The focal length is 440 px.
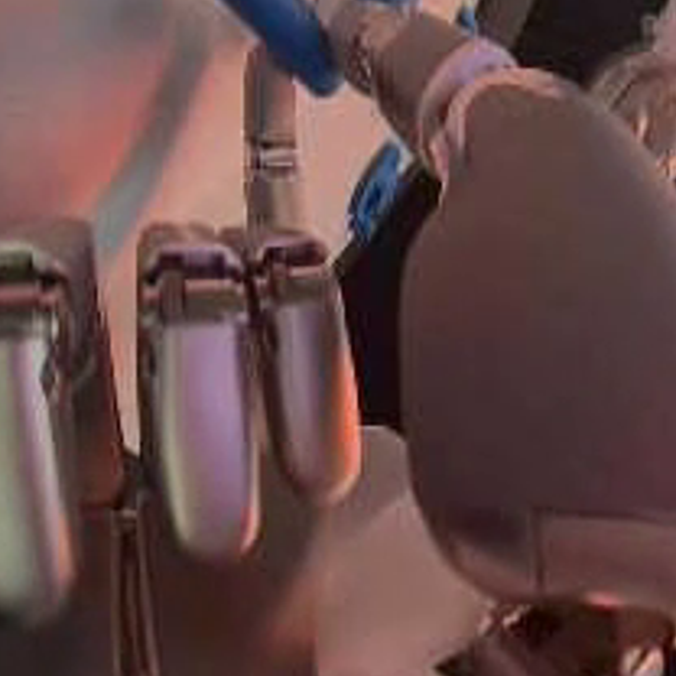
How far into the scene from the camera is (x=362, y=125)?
0.261 meters

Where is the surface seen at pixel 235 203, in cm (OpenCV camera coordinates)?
(-4.4, -4.5, 18.1)

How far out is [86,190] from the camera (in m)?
0.111

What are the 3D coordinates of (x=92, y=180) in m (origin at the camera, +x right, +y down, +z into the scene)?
(-0.071, -0.032, 0.111)

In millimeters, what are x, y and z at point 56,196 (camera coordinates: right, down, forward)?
(-77, -26, 103)

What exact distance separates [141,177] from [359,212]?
0.232 m

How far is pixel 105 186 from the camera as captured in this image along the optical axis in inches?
4.59

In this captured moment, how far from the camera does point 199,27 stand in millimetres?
108

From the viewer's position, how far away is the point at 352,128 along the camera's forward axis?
0.821ft

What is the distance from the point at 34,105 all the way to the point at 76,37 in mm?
16

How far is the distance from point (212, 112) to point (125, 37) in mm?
46

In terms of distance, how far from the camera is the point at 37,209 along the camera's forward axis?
3.96 inches

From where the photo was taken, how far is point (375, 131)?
0.948 feet

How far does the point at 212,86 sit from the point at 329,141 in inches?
4.41

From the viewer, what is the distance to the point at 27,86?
0.255ft

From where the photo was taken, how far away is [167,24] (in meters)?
0.099
